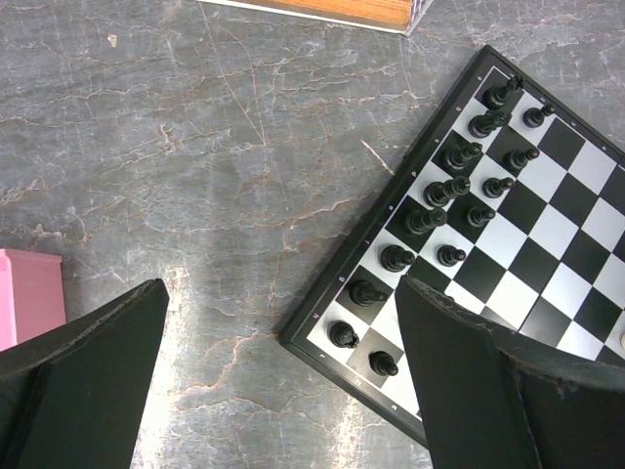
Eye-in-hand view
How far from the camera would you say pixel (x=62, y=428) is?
approximately 73 millimetres
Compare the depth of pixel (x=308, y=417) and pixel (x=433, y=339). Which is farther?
pixel (x=308, y=417)
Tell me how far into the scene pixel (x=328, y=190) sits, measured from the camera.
approximately 322 millimetres
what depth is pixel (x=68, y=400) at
approximately 75 millimetres
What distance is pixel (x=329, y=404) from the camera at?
approximately 308 millimetres
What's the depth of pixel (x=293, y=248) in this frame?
approximately 313 millimetres
